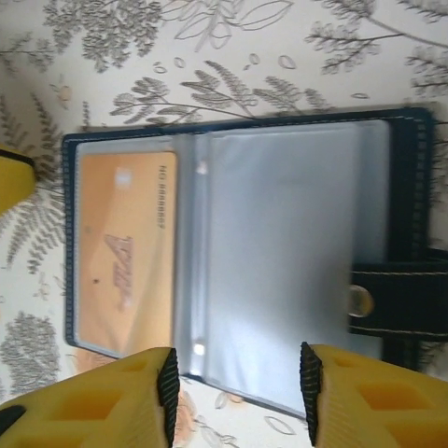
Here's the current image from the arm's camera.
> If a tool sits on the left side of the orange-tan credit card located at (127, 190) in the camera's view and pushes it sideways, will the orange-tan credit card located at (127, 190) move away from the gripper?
no
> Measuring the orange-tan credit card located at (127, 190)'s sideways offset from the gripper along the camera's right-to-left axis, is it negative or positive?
positive
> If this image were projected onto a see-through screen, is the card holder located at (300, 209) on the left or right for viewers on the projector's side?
right
